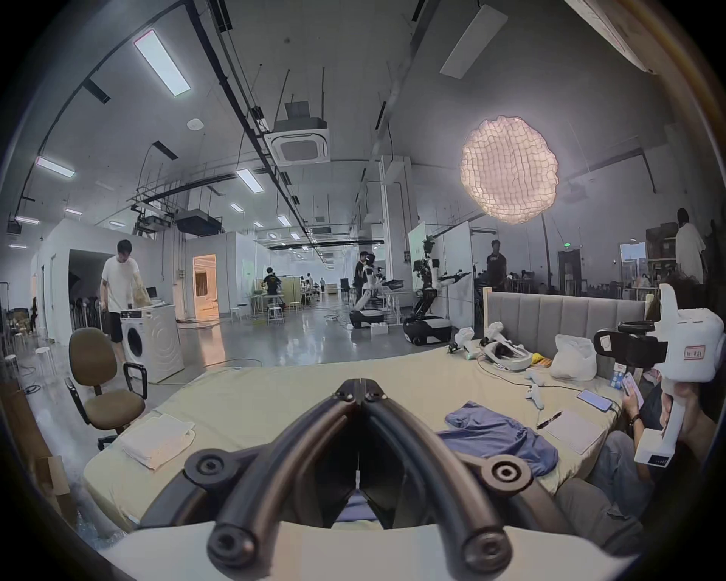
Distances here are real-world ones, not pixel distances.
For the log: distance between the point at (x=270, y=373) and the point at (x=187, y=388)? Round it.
Around 0.5 m.
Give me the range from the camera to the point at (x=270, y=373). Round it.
About 1.1 m from the camera.
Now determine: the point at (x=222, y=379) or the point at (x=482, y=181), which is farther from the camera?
The point at (x=482, y=181) is the farther one.
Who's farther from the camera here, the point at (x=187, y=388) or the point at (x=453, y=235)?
I'd go with the point at (x=453, y=235).
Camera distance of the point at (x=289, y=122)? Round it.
Roughly 2.5 m.
